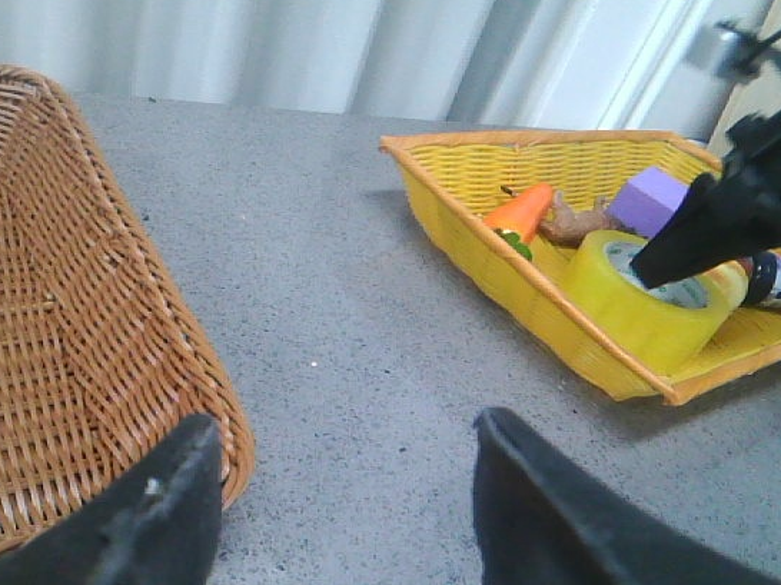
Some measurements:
- how far is the tape off the gripper centerline, left or right (millimeters)?
- 213 millimeters to the right
- How far to the side of the end effector does the brown basket @ (x=49, y=351) lie (millimeters)?
- 137 millimeters to the left
- How far must you still advance to be level with the tape (millimeters)?
- approx. 328 millimeters
